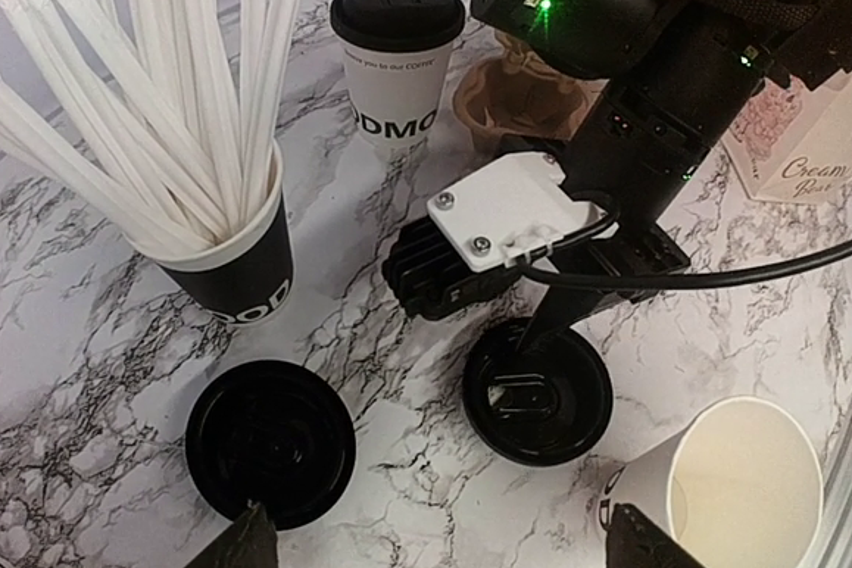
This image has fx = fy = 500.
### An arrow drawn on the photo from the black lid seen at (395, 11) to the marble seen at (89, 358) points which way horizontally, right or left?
left

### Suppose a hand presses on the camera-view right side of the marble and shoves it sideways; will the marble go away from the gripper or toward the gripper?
away from the gripper

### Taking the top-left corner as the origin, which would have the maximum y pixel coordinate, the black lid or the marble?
the marble

